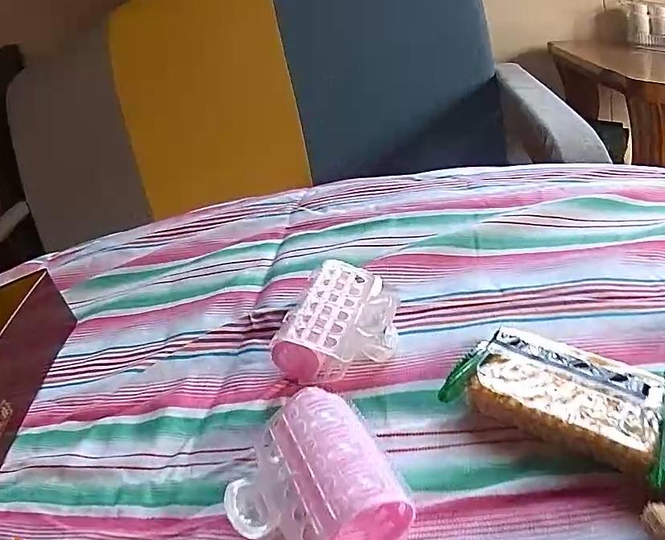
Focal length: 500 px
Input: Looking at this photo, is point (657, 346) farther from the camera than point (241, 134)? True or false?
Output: False
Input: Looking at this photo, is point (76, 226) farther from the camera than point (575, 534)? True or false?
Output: True
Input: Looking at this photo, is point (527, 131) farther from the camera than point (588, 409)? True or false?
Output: True
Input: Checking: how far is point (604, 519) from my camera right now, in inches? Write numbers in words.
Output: Six inches
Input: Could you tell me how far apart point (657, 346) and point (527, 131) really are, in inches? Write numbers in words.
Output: Nineteen inches
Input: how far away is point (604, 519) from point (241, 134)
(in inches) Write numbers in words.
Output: Thirty-seven inches
